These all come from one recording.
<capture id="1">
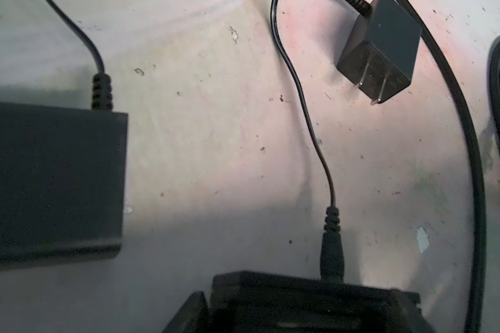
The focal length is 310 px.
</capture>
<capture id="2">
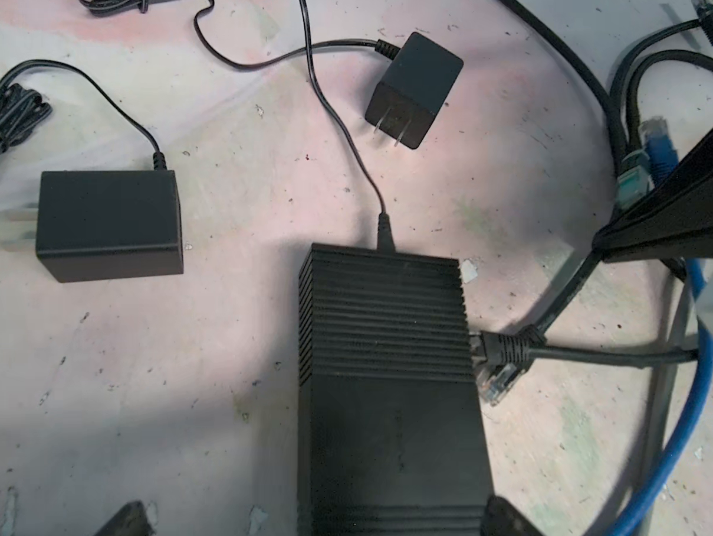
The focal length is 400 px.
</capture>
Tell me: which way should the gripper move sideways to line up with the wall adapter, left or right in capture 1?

right

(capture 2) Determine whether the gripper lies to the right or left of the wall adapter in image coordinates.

right

